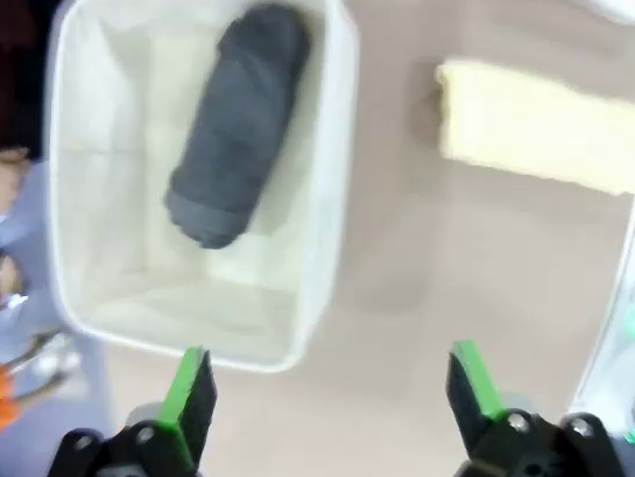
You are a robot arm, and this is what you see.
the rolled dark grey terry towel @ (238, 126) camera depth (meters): 0.324
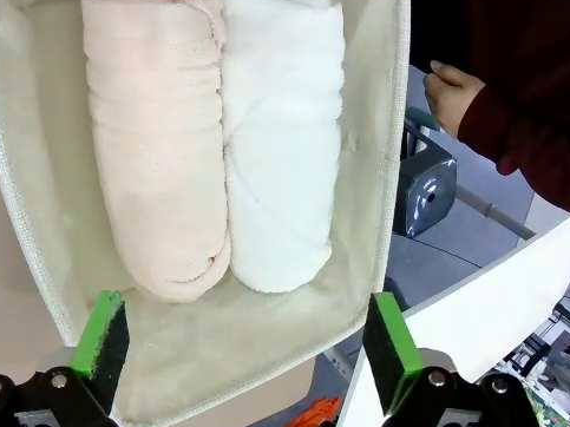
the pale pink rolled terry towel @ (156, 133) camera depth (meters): 0.214
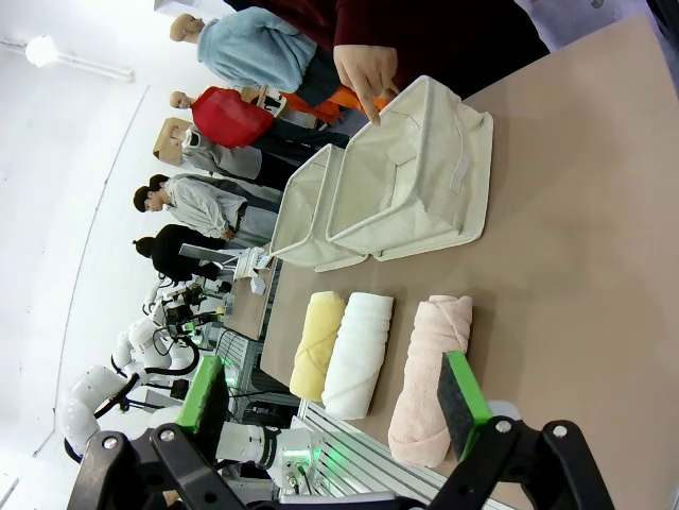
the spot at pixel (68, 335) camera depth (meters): 4.082
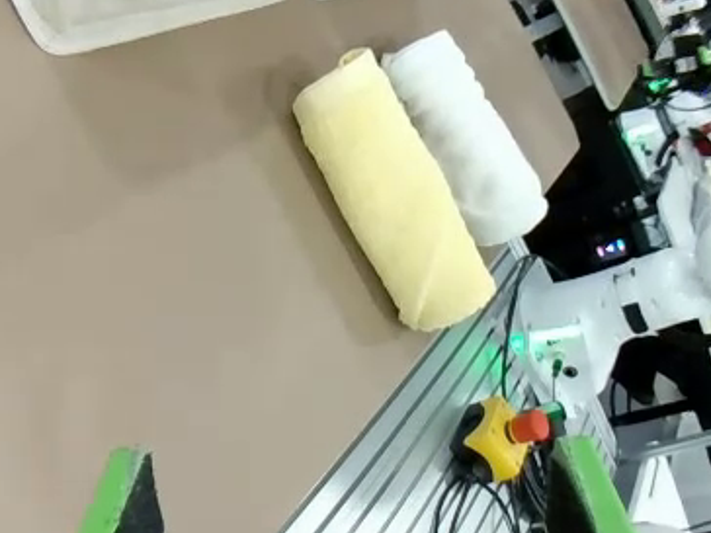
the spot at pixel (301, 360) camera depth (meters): 0.471
